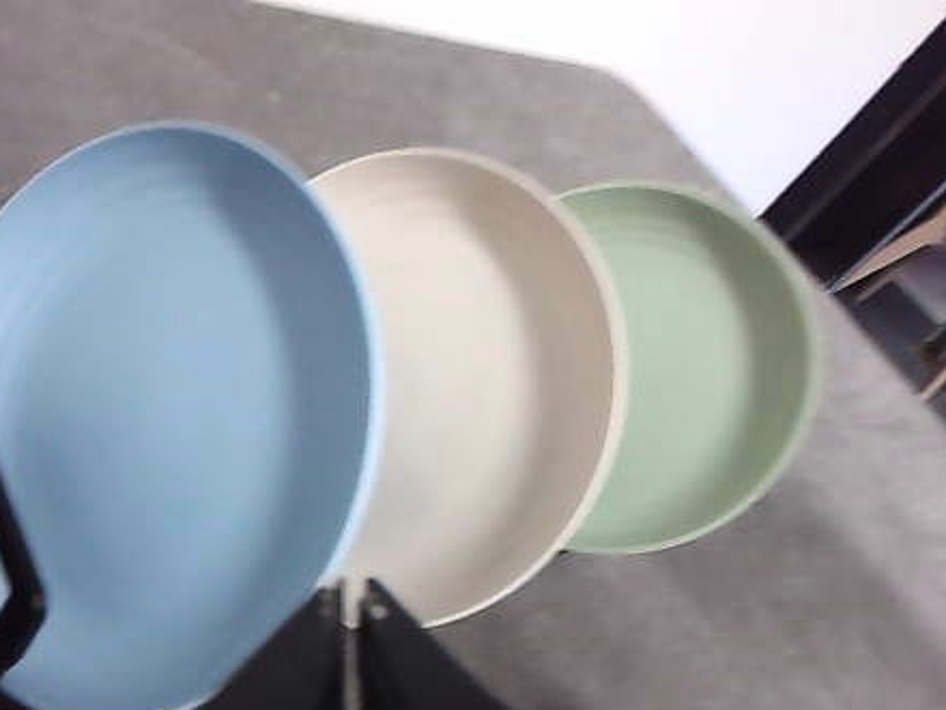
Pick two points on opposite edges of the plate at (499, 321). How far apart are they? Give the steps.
Actual span: about 18.1 cm
Opposite edges: (461, 154), (493, 600)
Span in pixels = sqrt((493 - 461)^2 + (600 - 154)^2) = 447 px
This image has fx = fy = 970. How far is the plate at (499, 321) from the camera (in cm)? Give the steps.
Distance from the camera = focal length * actual span / span in pixels = 970 * 18.1 / 447 = 39.3 cm
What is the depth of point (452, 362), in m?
0.41
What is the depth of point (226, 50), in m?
0.72
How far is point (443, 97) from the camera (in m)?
0.85
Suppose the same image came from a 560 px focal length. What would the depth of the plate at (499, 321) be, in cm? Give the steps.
Distance from the camera = focal length * actual span / span in pixels = 560 * 18.1 / 447 = 22.7 cm
